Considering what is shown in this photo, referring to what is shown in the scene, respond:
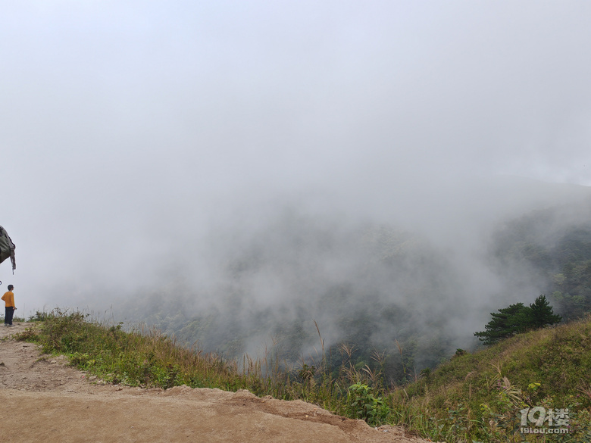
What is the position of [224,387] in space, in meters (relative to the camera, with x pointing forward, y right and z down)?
(4.96, -1.13, 2.65)

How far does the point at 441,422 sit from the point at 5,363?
849 centimetres

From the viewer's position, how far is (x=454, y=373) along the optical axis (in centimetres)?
2359

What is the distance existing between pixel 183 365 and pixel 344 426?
4131 millimetres

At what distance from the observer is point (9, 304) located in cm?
1250

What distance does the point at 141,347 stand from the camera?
7320mm

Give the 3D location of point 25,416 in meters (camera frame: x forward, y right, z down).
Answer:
(3.18, -2.76, 1.99)

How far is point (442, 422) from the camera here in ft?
12.7

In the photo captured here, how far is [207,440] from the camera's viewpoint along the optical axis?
2637 mm

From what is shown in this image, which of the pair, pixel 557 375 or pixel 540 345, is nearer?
pixel 557 375

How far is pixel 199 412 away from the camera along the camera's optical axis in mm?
3246

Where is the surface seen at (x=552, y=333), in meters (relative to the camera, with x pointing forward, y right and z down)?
(16.16, 13.37, 5.83)

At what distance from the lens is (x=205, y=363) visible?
20.5 feet

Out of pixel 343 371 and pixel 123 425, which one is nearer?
pixel 123 425

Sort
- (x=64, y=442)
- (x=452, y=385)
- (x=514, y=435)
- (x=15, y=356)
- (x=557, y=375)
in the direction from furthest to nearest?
(x=452, y=385)
(x=557, y=375)
(x=15, y=356)
(x=514, y=435)
(x=64, y=442)

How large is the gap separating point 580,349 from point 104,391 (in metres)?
17.5

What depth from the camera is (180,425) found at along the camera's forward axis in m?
2.91

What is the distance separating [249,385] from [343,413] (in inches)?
68.9

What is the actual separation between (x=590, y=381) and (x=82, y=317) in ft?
59.4

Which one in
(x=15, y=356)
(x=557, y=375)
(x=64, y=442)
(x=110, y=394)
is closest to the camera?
(x=64, y=442)

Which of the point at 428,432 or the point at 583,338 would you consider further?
the point at 583,338

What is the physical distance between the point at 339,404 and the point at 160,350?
4.76 meters

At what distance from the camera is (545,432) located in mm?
2910
